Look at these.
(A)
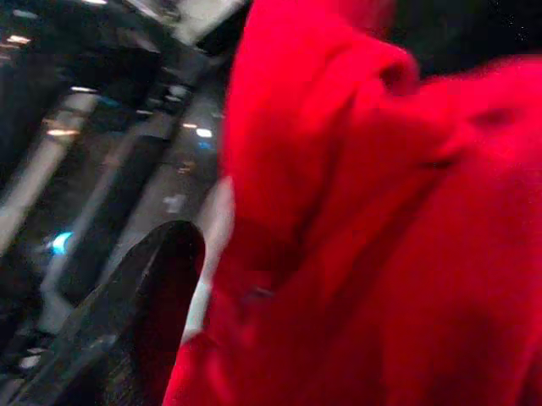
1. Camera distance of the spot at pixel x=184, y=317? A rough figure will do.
8 cm
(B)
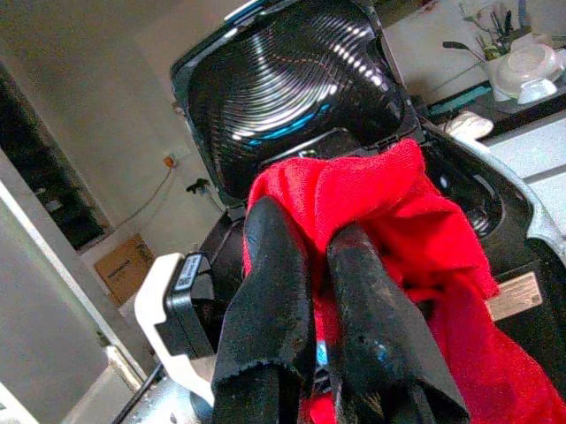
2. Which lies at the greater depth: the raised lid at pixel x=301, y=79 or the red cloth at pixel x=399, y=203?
the raised lid
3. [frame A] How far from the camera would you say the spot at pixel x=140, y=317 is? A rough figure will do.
6 cm
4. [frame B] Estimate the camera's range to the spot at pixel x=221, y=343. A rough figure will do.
6 cm
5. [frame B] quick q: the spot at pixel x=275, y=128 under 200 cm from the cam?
yes
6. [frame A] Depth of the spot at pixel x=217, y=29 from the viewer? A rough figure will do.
40 cm
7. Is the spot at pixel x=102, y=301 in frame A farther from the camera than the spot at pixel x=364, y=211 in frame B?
no
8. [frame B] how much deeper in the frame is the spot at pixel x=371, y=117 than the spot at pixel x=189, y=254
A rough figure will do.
55 cm
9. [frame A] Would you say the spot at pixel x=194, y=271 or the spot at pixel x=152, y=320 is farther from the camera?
the spot at pixel x=194, y=271
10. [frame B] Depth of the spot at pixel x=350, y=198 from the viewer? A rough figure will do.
9 cm
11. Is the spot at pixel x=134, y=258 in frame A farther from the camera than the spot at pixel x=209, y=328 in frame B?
no
